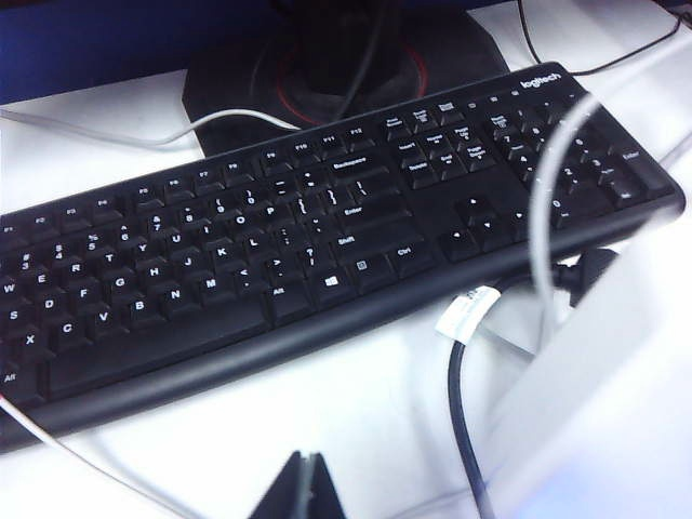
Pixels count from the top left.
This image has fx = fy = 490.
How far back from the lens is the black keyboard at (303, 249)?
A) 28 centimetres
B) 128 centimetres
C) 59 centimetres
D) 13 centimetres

A

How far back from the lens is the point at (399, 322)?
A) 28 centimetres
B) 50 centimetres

A

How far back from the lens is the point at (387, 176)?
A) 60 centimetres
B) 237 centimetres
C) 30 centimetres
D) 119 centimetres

C

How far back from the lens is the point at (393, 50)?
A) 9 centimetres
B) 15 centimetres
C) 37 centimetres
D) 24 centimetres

C

